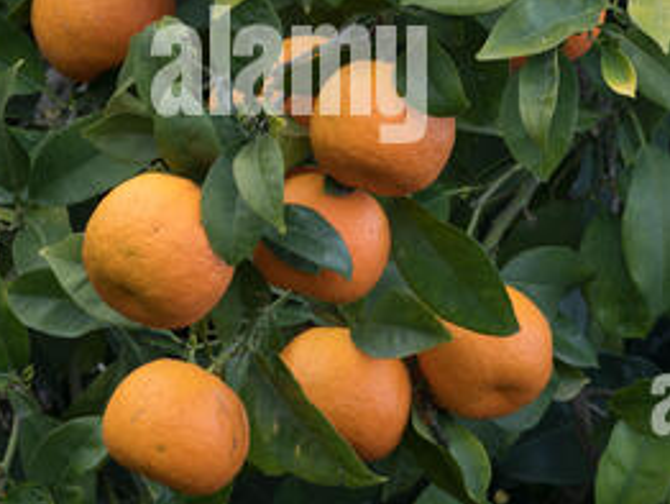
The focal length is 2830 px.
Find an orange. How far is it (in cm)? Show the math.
Location: (154, 252)
Endpoints: (126, 180), (182, 326)
Span in the image = √((182 − 126)² + (326 − 180)²) = 156 px
True span ≈ 6.6 cm
Depth = focal length × true span ÷ span in the image = 2830 × 6.6 ÷ 156 = 119.7 cm
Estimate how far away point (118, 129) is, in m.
1.27
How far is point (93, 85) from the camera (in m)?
1.43
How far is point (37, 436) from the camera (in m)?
1.37
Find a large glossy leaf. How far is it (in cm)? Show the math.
Location: (295, 433)
Endpoints: (246, 379), (349, 487)
Span in the image = √((349 − 246)² + (487 − 379)²) = 149 px
True span ≈ 6.7 cm
Depth = focal length × true span ÷ span in the image = 2830 × 6.7 ÷ 149 = 127.3 cm
